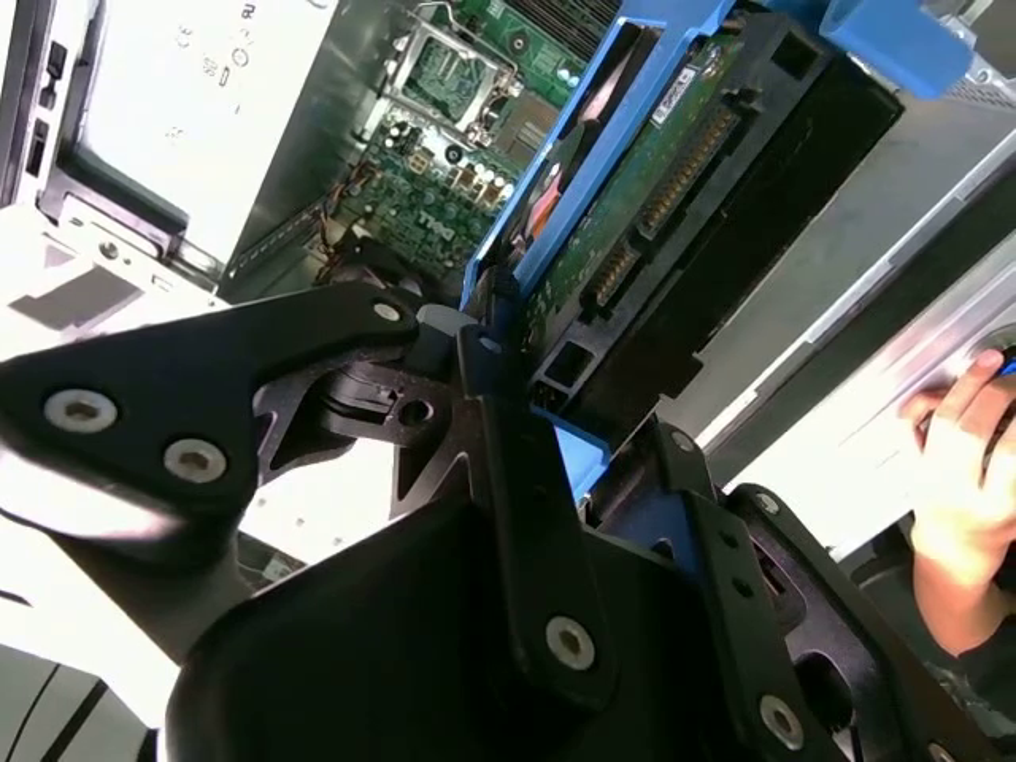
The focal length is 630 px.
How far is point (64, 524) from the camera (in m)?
0.064
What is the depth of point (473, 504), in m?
0.087
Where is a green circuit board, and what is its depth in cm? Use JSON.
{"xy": [646, 162], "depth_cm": 11.5}
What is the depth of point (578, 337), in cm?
11.8
